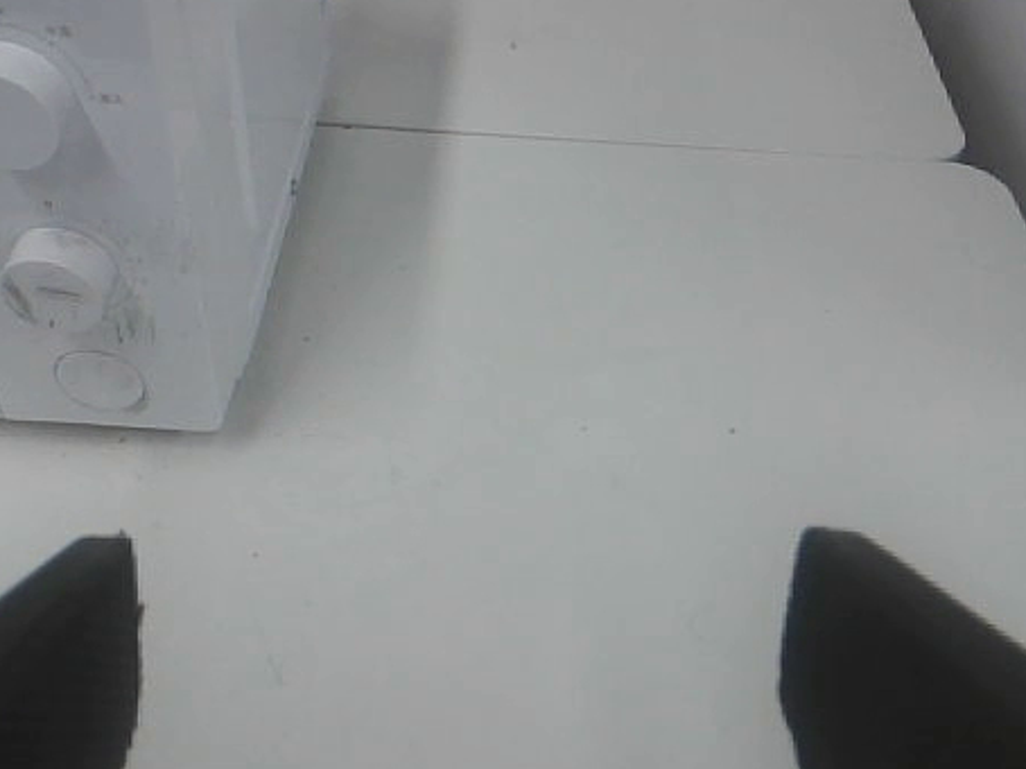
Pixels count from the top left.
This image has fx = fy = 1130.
The camera sees the round button seen at [98, 381] at a depth of 18.0 inches.
The round button seen at [98, 381] is roughly 1.4 inches across.
